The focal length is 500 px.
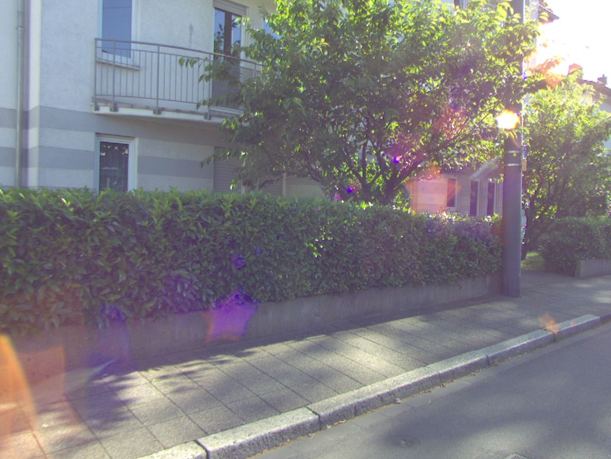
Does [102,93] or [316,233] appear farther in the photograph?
[102,93]

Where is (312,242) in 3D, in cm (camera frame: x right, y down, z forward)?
(7, 13, 533)

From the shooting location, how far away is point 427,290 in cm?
707

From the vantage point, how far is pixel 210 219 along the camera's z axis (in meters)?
4.61

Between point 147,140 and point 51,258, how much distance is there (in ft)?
17.4

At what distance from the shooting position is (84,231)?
3877 millimetres

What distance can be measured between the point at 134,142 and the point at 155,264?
494cm

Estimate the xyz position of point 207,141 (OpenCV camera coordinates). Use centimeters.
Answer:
(-187, -161, 947)

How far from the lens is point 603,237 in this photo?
37.4 feet

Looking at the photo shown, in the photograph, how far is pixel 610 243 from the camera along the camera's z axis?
11810mm

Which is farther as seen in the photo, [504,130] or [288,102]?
[504,130]

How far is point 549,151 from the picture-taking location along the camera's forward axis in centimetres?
1222

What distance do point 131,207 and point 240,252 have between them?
109 cm

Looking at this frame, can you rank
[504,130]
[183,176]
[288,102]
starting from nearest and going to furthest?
[288,102]
[504,130]
[183,176]

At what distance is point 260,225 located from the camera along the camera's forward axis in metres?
4.97

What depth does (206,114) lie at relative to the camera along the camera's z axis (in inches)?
338

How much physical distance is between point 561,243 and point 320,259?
7.94 meters

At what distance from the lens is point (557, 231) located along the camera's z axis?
11.3m

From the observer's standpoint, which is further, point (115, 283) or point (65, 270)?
point (115, 283)

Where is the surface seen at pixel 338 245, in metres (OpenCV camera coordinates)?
(0.37, 0.17, 5.70)

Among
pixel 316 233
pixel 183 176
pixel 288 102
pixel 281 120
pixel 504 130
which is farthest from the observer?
pixel 183 176

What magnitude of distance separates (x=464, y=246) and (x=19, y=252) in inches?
232

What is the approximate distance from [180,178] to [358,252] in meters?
4.56
